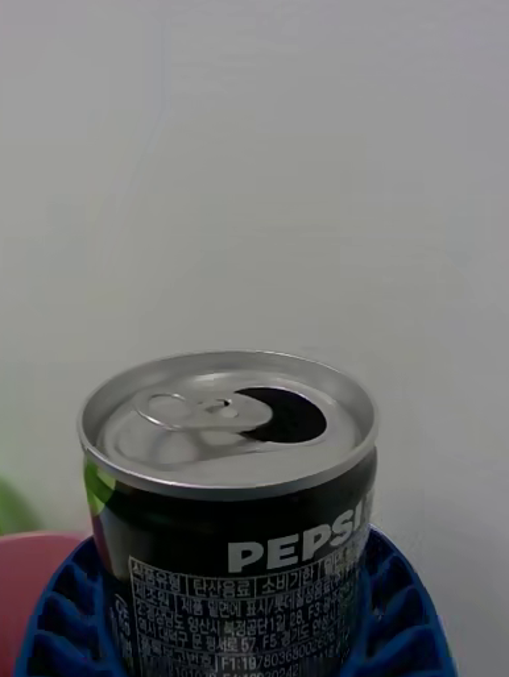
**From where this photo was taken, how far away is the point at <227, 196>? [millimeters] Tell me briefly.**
The z-distance from the camera to the point at <227, 196> is 290 mm.

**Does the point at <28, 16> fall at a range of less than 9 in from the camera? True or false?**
False

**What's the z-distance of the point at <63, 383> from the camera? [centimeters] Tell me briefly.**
The camera sees the point at <63, 383> at a depth of 35.9 cm.

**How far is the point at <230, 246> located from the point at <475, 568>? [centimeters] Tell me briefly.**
distance from the point at <230, 246> to the point at <475, 568> is roughly 24.3 cm

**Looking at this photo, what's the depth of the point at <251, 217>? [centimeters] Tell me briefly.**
Along the camera's viewing axis, the point at <251, 217> is 29.0 cm out.

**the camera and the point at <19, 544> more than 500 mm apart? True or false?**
False

